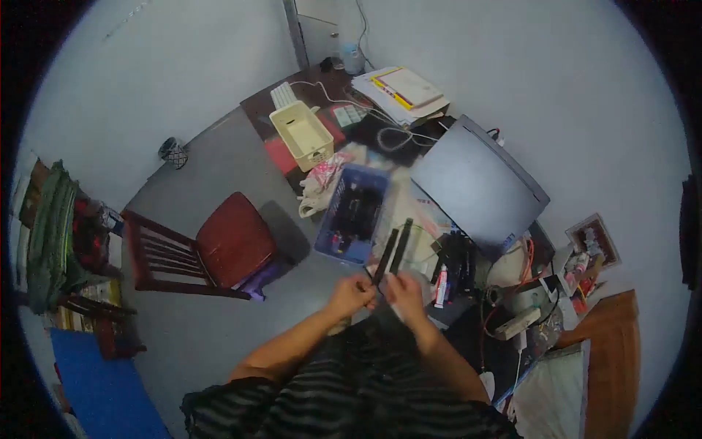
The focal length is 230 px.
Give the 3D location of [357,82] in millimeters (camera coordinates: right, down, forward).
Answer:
(13, -579, 736)

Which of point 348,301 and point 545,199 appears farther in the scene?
point 545,199

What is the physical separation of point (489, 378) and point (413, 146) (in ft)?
2.442

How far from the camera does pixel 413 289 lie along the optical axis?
1.402ft

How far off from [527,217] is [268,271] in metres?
1.297

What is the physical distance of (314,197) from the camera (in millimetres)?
624

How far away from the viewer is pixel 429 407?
20.5 cm

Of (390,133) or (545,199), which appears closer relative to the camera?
(545,199)

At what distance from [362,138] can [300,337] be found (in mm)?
660

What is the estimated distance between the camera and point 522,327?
457 millimetres

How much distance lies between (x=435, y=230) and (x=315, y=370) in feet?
1.573

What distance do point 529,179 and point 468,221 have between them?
221 millimetres

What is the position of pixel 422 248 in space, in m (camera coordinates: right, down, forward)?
(0.185, 0.045, 0.596)

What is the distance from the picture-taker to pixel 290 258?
1507 mm

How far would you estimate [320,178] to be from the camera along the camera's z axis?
64.5 centimetres

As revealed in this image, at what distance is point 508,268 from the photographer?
1.788ft

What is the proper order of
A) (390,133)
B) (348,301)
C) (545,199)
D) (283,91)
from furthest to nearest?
(283,91) → (390,133) → (545,199) → (348,301)

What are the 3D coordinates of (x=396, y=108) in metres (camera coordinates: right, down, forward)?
(0.147, -0.428, 0.689)

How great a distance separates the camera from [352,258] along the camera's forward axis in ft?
1.868

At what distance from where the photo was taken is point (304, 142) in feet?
2.358

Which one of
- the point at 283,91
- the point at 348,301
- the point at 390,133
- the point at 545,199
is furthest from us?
the point at 283,91

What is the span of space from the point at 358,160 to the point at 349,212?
18.5 cm
